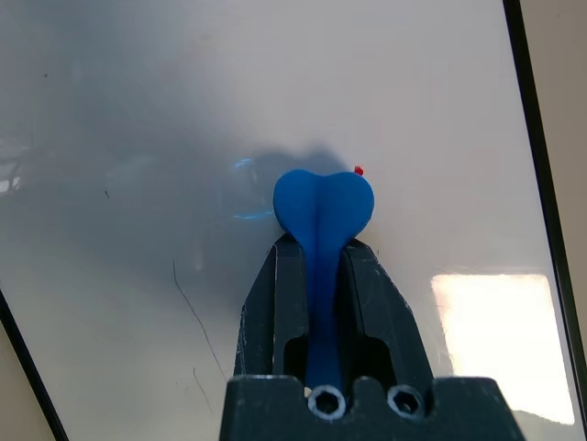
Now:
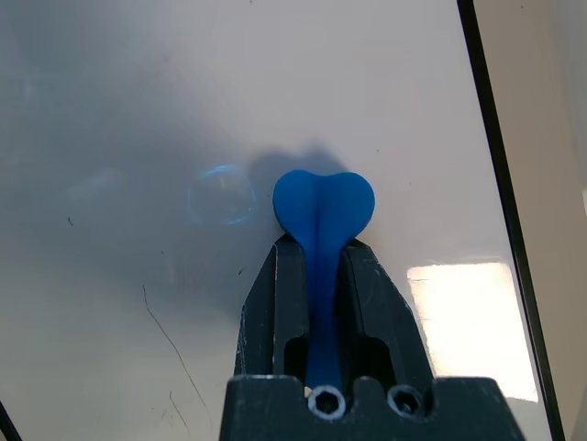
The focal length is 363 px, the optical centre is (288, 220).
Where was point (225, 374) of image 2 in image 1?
hidden
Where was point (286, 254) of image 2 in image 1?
on the gripper
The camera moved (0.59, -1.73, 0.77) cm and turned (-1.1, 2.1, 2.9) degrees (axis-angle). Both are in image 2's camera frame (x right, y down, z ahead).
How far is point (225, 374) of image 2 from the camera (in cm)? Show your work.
In image 1: hidden, so can't triangulate
Estimated depth ≈ 14.0 cm
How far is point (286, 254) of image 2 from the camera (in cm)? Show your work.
In image 1: it moves with the camera, so can't triangulate
Estimated depth ≈ 10.1 cm
